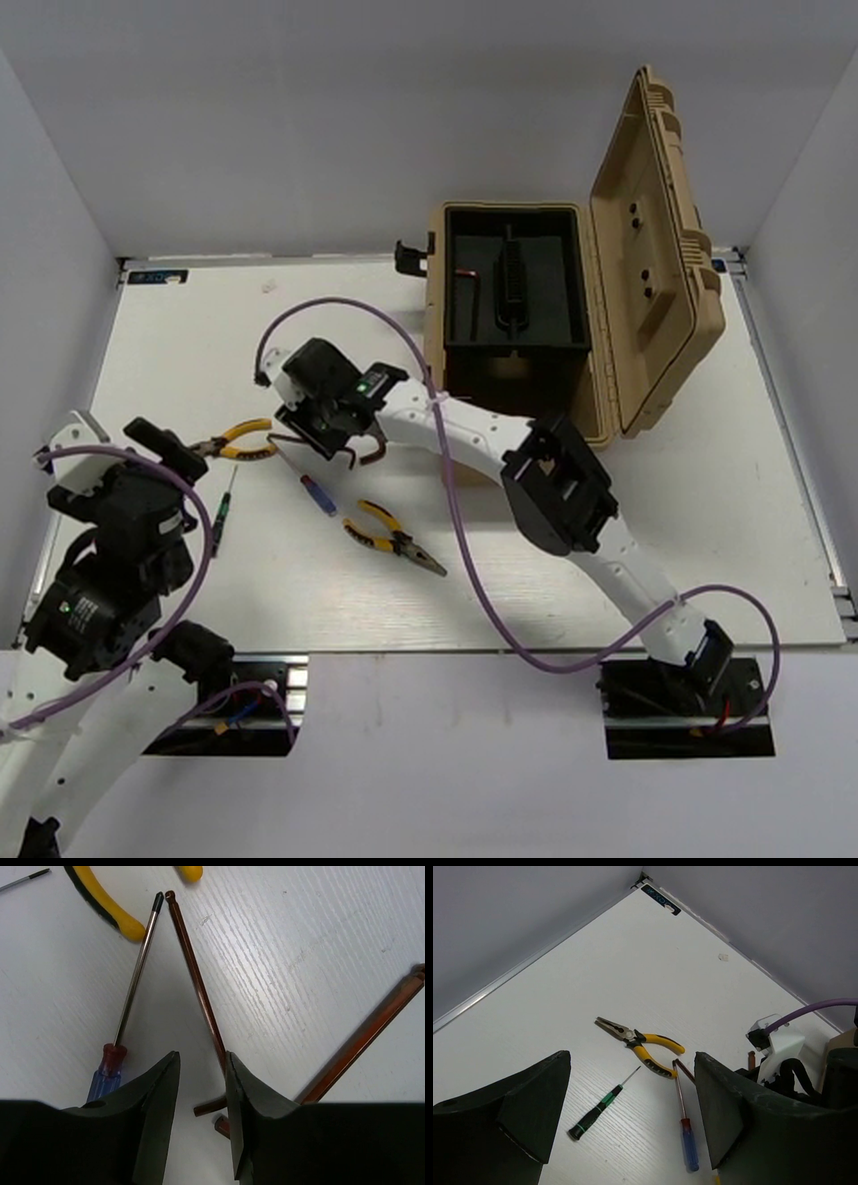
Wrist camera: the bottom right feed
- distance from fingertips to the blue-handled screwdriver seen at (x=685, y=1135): 11.7 inches
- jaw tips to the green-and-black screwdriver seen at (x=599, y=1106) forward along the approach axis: 2.6 inches
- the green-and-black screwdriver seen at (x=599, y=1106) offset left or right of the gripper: 2.1 inches left
